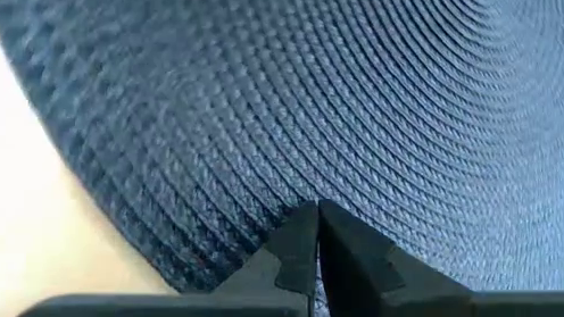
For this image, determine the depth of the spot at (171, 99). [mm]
92
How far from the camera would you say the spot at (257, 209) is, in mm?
100
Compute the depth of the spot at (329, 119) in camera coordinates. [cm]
11.5
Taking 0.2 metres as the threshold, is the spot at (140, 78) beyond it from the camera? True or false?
false
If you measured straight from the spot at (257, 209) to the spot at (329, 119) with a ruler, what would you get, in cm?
3.7
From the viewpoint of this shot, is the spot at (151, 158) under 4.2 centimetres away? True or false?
false
